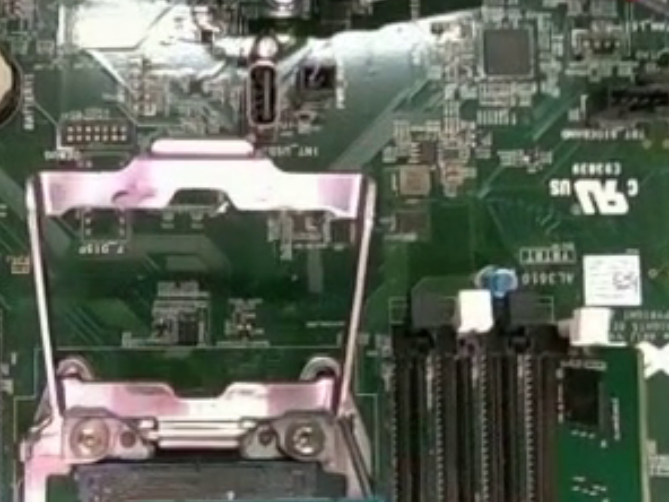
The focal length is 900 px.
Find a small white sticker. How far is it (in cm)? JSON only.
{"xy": [609, 277], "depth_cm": 20.3}
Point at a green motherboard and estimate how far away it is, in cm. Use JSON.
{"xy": [595, 462], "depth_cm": 18.0}
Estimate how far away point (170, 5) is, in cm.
20.7
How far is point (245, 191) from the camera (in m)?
0.20
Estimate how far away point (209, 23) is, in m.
0.21
